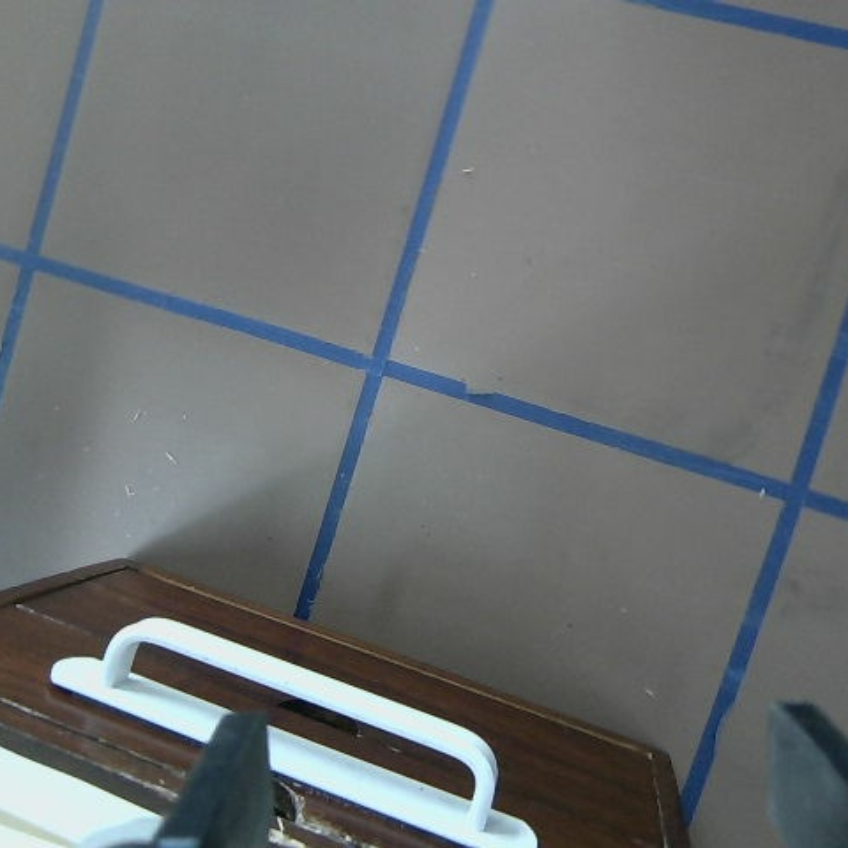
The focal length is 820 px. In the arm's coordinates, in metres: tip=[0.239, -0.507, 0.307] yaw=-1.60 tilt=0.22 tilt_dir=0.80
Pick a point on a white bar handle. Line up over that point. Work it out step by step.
White bar handle: at (391, 716)
Where the gripper would land: (570, 552)
Offset right in the image: about -0.066 m
Offset up in the image: about -0.047 m
Image right, in the arm's axes = (cos(yaw), sin(yaw)) = (cos(-1.60), sin(-1.60)) = (-0.029, -1.000)
Image up, in the arm's axes = (-sin(yaw), cos(yaw)) = (1.000, -0.029)
Move = offset right * image right + offset up * image up = -0.066 * (-0.029, -1.000) + (-0.047) * (1.000, -0.029) = (-0.045, 0.067) m
Goal = tip + move = (0.239, -0.507) + (-0.045, 0.067) = (0.194, -0.440) m
Length of the move = sqrt((-0.045)^2 + 0.067^2) = 0.081 m
Lined up to begin with (within 0.02 m)? 0.081 >= 0.02, so no
